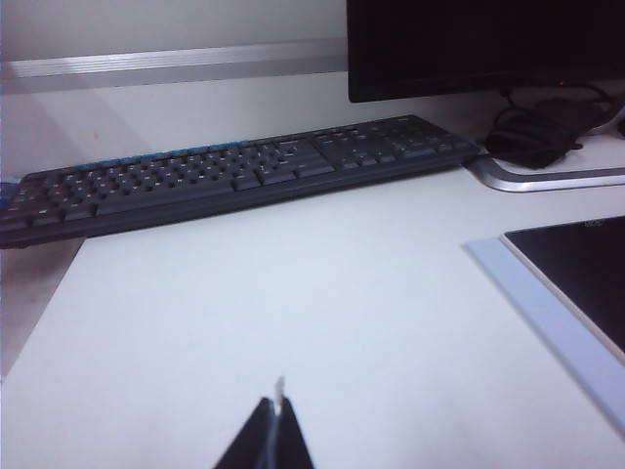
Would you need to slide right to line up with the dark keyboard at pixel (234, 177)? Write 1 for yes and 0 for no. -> 0
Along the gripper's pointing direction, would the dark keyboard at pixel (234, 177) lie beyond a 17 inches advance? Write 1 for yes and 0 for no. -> 0
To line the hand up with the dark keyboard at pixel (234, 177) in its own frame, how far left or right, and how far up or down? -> 2.7 inches left and 2.6 inches down
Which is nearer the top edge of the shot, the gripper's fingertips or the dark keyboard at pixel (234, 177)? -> the dark keyboard at pixel (234, 177)
